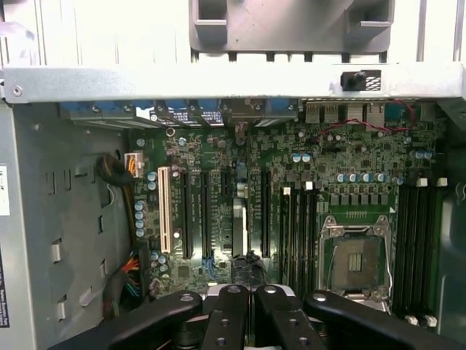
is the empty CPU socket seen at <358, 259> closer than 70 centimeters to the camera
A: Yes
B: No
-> A
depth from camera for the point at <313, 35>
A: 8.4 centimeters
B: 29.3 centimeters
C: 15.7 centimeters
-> B
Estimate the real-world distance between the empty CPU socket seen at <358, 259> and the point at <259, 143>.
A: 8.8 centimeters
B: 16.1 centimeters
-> B
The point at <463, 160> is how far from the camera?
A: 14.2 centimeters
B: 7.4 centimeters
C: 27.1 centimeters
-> C
